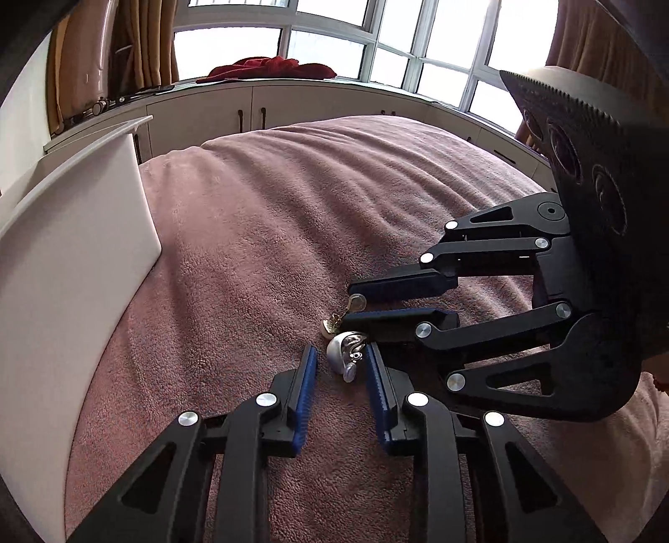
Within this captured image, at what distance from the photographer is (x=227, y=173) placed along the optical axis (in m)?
0.23

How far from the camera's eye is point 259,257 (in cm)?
15.6

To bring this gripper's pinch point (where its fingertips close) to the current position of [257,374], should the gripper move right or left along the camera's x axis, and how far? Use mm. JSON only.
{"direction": "left", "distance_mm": 36}

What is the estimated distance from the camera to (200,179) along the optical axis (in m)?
0.21

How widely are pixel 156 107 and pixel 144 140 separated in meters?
0.11

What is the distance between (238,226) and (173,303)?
0.241 ft

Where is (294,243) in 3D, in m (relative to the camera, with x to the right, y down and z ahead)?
(-0.029, -0.030, 0.168)

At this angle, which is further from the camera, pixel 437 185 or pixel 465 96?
pixel 465 96

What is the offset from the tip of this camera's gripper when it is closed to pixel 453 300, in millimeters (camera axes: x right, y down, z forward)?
(70, -27, 13)

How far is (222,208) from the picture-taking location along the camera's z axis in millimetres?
184

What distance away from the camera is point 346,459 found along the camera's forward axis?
89 millimetres

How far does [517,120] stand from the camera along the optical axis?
3.966ft

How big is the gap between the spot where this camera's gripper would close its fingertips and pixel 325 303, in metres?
0.03

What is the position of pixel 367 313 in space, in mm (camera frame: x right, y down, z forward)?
(15, 12, 127)

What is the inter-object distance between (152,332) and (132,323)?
0.061 feet

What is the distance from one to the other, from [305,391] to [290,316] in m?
0.05

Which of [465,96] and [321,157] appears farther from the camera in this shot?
[465,96]

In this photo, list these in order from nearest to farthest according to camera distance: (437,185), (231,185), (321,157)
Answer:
(231,185) → (437,185) → (321,157)

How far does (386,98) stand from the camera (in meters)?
0.96

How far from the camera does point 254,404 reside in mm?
76

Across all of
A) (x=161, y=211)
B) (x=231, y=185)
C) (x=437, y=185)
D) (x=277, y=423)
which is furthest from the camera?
(x=437, y=185)

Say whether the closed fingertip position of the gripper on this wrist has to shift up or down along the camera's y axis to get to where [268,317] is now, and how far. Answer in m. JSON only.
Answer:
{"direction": "up", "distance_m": 0.020}

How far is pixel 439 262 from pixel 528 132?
1874 millimetres

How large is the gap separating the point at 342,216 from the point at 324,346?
0.343ft

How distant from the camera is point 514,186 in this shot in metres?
0.29

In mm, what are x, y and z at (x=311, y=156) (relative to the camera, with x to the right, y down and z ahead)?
(-28, -142, 251)

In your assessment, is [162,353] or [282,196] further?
[282,196]
